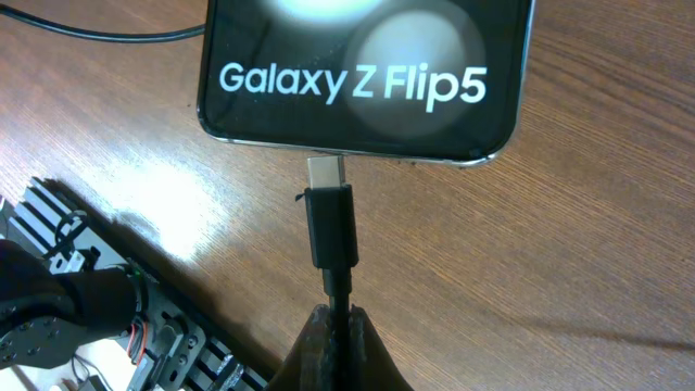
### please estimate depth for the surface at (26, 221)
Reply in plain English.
About 406 mm from the camera.

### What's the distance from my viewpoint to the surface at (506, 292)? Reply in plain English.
That's 270 mm.

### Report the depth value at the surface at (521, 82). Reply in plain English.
Roughly 68 mm from the viewpoint.

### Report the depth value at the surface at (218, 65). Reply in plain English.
I'd estimate 84 mm.

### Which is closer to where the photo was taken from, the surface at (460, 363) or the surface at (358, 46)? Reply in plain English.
The surface at (358, 46) is nearer the lens.

